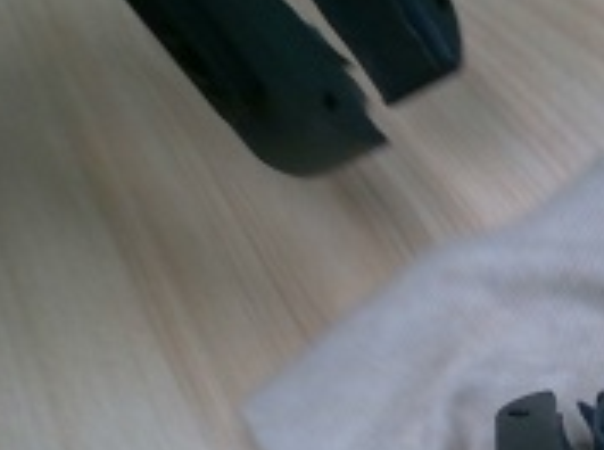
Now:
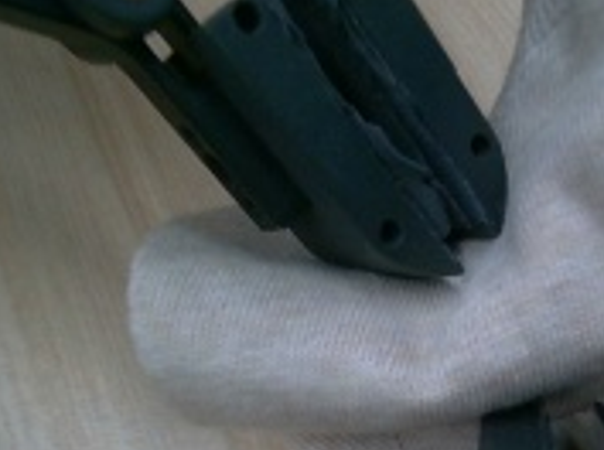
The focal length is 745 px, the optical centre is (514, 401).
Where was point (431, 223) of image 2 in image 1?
moved
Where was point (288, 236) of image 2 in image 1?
moved
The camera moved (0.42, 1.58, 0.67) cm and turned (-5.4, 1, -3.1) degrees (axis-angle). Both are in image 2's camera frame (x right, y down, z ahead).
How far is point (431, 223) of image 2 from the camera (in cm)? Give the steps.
In image 1: it moved, so can't triangulate
Estimated depth ≈ 9.4 cm
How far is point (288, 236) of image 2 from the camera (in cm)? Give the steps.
In image 1: it moved, so can't triangulate
Estimated depth ≈ 9.9 cm
